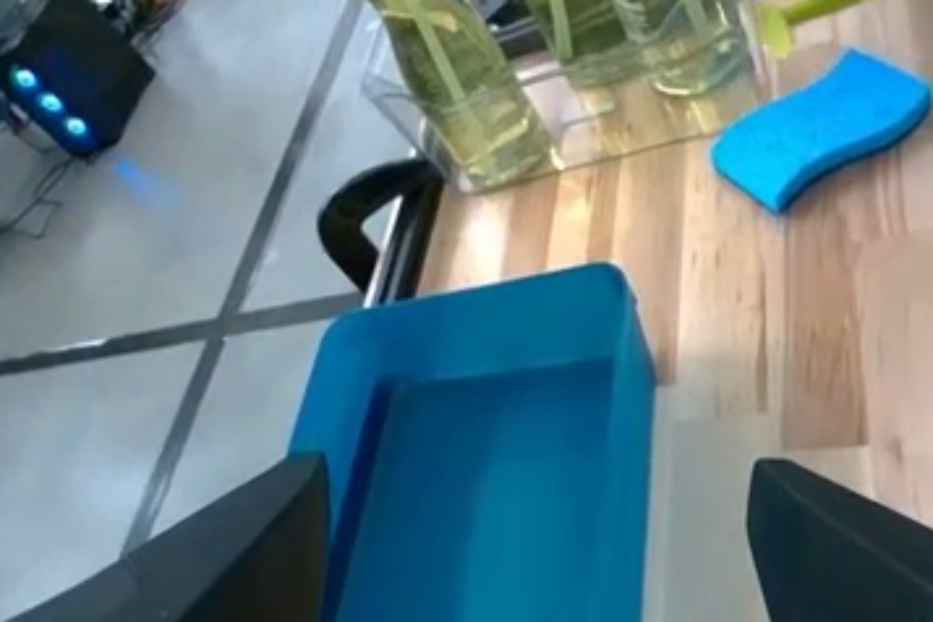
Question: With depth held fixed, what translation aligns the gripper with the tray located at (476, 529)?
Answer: Roughly 1.2 centimetres left and 18.8 centimetres down.

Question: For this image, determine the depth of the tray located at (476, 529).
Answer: 45.7 centimetres.

